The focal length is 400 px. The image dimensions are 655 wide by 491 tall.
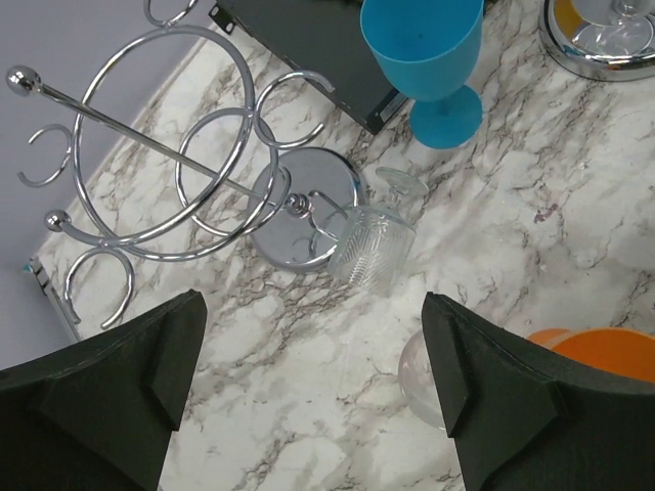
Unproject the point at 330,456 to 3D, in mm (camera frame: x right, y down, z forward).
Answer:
(-1, 213, 411)

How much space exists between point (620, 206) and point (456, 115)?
0.175 meters

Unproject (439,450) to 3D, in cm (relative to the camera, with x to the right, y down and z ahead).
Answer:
(10.2, 18.9, 37.5)

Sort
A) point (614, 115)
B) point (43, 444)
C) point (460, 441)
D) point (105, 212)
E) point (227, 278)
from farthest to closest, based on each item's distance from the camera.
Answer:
1. point (105, 212)
2. point (227, 278)
3. point (614, 115)
4. point (460, 441)
5. point (43, 444)

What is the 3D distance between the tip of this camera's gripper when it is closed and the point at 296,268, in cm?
29.4

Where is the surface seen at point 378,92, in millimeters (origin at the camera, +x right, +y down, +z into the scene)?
(49, -162, 411)

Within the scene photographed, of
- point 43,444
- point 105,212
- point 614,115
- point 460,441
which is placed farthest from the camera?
point 105,212

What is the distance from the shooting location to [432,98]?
333 millimetres

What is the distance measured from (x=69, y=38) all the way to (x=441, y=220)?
1.599ft

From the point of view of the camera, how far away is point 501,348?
89 millimetres

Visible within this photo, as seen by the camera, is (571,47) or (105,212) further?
(105,212)

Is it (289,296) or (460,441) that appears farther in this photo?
(289,296)

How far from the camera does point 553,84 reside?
0.391 meters

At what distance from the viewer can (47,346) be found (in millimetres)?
579

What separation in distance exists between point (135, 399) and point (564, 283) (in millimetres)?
370

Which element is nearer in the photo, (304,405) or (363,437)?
(363,437)

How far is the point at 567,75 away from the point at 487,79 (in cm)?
7.4

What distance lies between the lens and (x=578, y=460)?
60 mm

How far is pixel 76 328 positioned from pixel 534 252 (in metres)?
0.606

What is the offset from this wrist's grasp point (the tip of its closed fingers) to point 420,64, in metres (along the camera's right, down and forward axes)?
(0.067, -0.145, 0.122)

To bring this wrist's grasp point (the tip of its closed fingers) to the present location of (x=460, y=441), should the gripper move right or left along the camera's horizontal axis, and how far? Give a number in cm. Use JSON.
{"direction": "right", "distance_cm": 4.2}

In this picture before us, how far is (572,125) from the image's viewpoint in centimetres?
37.9

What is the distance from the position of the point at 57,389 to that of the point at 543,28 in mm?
479

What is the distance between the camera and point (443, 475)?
37.1 cm

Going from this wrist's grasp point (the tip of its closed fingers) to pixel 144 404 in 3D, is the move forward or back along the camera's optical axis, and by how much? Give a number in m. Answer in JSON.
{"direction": "back", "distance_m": 0.049}

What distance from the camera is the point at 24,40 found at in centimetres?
45.0

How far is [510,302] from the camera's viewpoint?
374 mm
